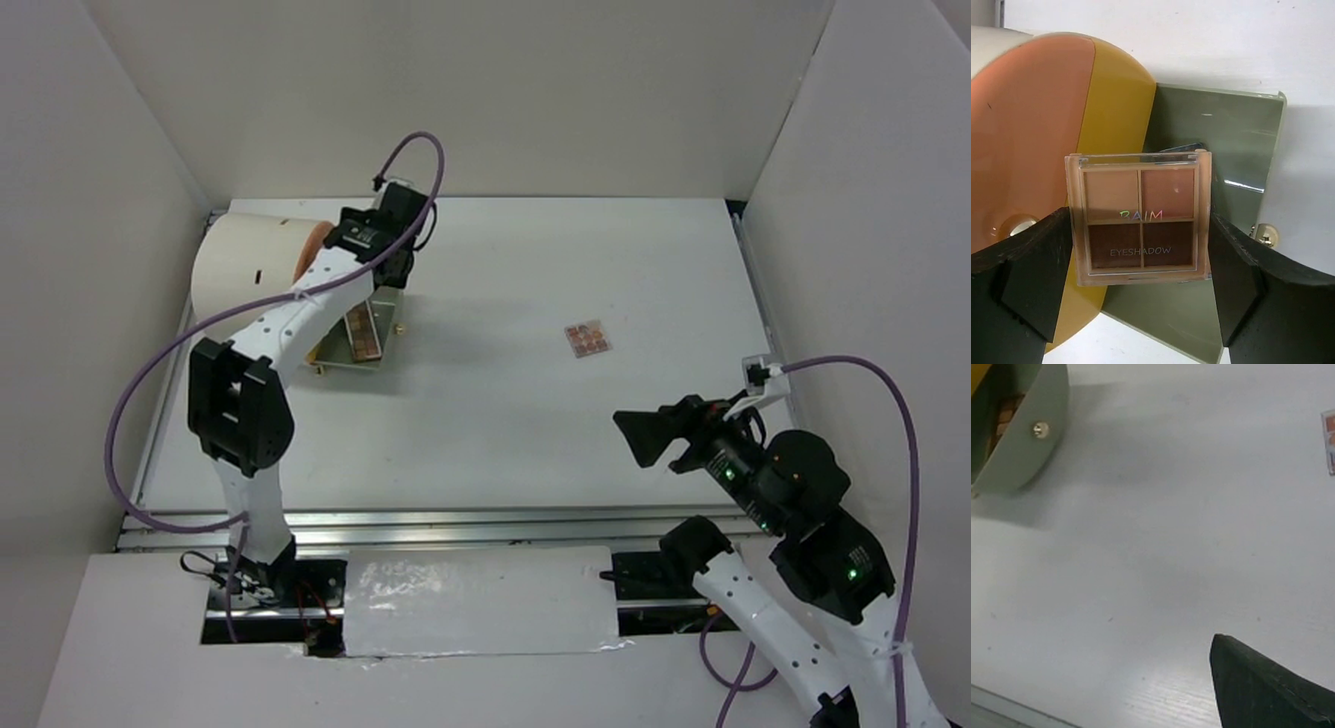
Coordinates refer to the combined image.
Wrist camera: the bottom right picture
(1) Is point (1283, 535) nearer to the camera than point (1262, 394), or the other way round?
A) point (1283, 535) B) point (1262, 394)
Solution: A
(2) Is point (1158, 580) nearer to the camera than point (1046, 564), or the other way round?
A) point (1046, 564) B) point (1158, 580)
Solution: B
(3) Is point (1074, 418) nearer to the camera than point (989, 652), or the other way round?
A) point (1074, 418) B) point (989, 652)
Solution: B
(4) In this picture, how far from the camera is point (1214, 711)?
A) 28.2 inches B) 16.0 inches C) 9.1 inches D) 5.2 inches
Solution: B
